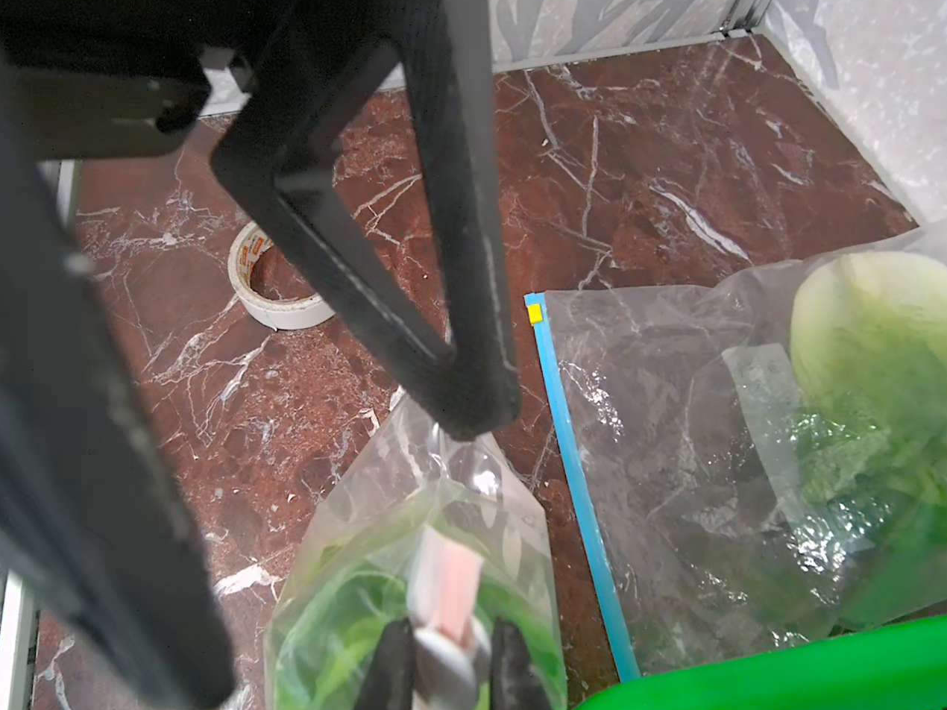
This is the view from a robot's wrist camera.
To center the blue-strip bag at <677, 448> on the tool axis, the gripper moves 15.6 cm right and 11.8 cm down.
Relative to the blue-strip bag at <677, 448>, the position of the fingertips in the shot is lower.
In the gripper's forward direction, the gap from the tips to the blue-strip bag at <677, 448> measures 22.1 cm.
